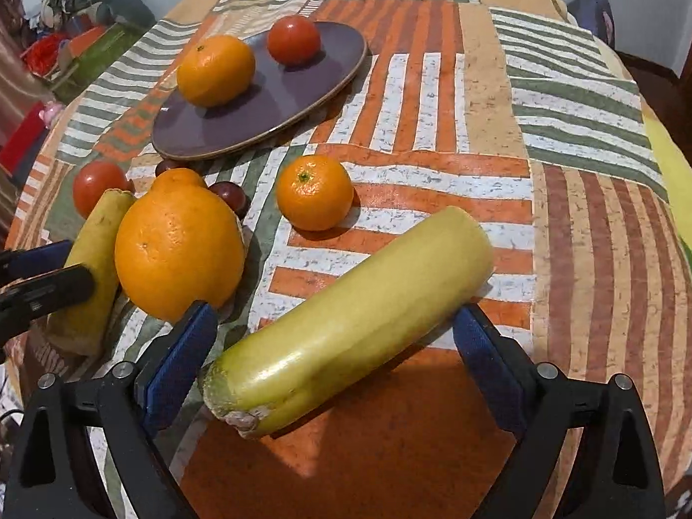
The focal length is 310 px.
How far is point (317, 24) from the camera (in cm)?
25.6
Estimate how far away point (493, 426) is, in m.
0.082
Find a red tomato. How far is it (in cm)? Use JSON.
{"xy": [294, 39], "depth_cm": 21.6}
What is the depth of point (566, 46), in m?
0.197
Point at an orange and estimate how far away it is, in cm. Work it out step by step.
Pixel: (313, 188)
Edges: (276, 193), (353, 193)
Size in the image = 353 − 276 = 77 px
Real size ≈ 3.3 cm
Depth = focal length × real size / size in the image = 310 × 3.3 / 77 = 13.3 cm
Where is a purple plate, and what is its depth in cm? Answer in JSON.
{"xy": [186, 131], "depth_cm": 22.3}
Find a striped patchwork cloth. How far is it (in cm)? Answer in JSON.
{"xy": [482, 102], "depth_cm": 17.4}
